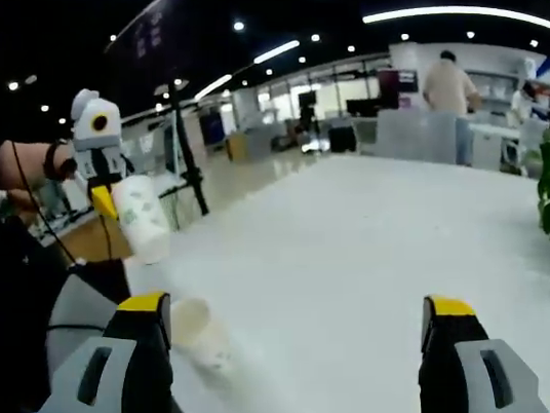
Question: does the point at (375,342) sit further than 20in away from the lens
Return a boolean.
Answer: False

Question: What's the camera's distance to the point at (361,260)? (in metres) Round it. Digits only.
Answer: 0.40

